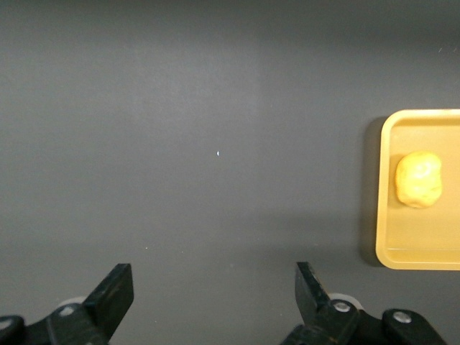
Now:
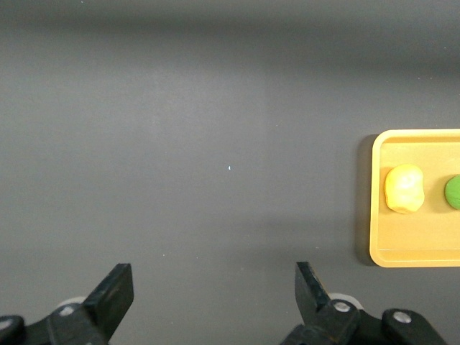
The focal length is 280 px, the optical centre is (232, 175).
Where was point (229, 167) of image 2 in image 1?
[218, 153]
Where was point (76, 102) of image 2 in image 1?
[52, 80]
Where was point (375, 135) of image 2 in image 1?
[385, 117]
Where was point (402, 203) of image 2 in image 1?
[416, 195]
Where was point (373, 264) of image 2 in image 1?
[380, 265]
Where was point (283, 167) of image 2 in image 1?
[278, 154]
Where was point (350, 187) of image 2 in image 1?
[355, 177]
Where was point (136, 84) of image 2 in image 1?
[115, 60]
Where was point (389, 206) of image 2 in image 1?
[401, 199]
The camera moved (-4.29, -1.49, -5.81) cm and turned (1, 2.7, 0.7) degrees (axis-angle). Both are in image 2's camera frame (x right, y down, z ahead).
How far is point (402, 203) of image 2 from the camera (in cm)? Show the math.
In image 1: (416, 195)
Lens distortion: small
With the camera's turn undone = (416, 195) rotated by (-1, -2.7, -0.7) degrees = (398, 197)
Disparity in y = 197 - 203 = -6 px, too small to triangulate
Depth by eye ≈ 50.6 cm
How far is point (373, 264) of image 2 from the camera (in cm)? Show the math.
In image 1: (380, 265)
Lens distortion: small
With the camera's turn undone = (380, 265) rotated by (-1, -2.7, -0.7) degrees = (365, 267)
Disparity in x = 365 - 373 = -8 px, too small to triangulate
Depth by eye ≈ 56.6 cm
